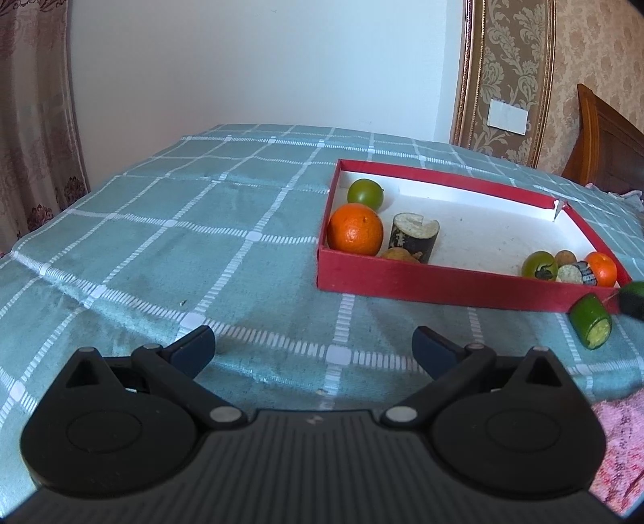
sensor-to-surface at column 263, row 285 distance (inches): 7.9
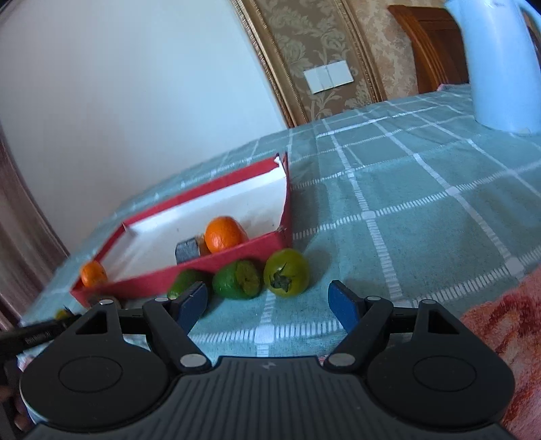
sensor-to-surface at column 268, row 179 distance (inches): 14.1
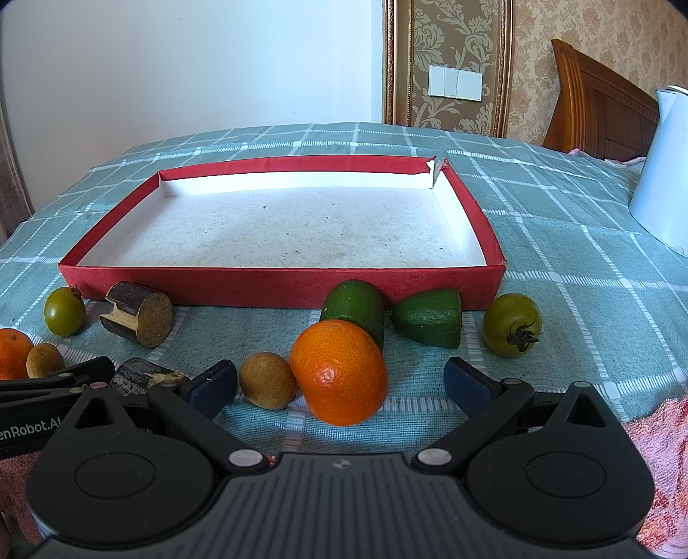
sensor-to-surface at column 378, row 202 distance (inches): 11.6
